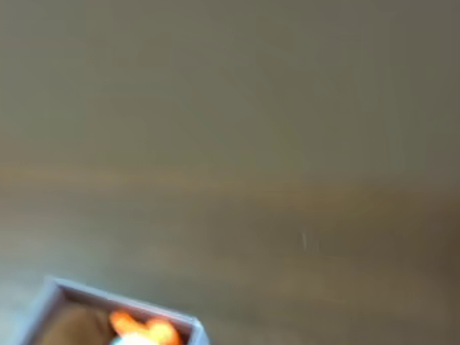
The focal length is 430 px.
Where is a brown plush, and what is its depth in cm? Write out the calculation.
Location: (74, 337)
Edges: (39, 336), (115, 333)
Apparent size = √((115 − 39)² + (336 − 333)²) = 76 px
Real size ≈ 8.3 cm
Depth = focal length × real size ÷ apparent size = 430 × 8.3 ÷ 76 = 47.0 cm
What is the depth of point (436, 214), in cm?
55.7
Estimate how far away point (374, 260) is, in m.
0.54
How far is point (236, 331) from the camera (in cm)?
51.8
